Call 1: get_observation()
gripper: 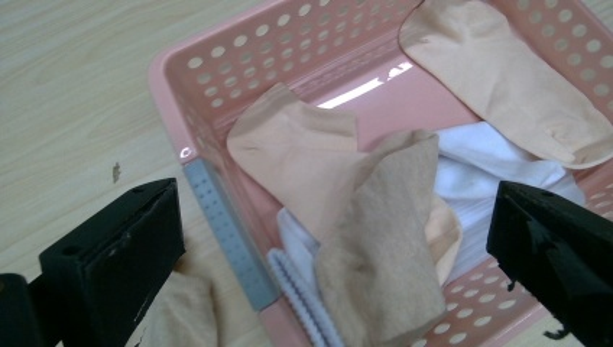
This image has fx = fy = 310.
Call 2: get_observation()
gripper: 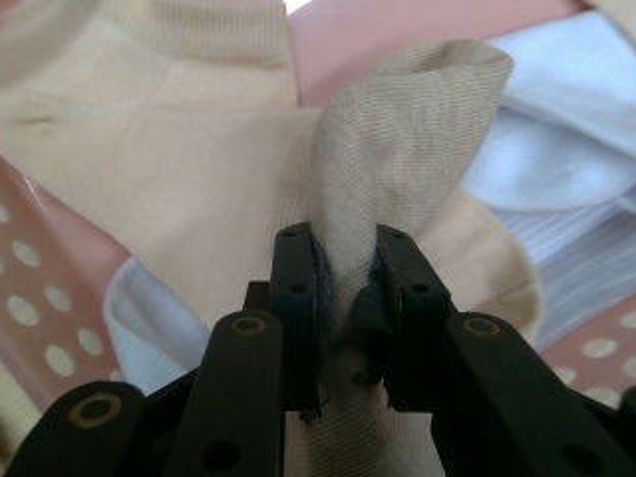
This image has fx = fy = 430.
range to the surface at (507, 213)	13.2 centimetres
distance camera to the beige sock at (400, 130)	9.3 centimetres
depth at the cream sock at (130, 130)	13.4 centimetres
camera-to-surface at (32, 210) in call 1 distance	23.8 centimetres
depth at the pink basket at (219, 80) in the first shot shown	21.2 centimetres
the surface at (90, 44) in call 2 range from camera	13.2 centimetres
